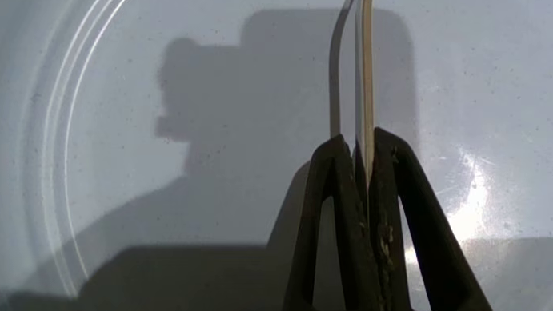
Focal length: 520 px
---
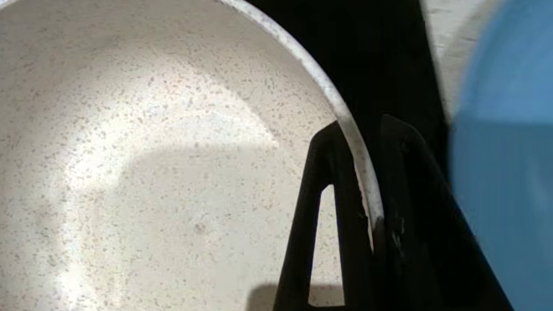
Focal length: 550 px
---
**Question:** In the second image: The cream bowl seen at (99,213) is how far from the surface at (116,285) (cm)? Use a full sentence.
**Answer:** The direct distance between the surface at (116,285) and the cream bowl seen at (99,213) works out to 2.5 centimeters.

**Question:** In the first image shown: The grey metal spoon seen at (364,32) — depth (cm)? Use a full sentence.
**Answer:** The grey metal spoon seen at (364,32) is at a depth of 14.1 centimeters.

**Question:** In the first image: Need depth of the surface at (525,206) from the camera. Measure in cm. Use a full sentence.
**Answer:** From where the picture was taken, the surface at (525,206) is about 12.7 centimeters away.

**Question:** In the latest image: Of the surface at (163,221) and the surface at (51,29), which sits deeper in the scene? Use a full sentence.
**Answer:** Out of the surface at (163,221) and the surface at (51,29), the one further from the camera is the surface at (163,221).

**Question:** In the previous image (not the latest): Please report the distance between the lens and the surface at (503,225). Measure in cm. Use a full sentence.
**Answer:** The distance from the camera to the surface at (503,225) is 12.7 centimeters.

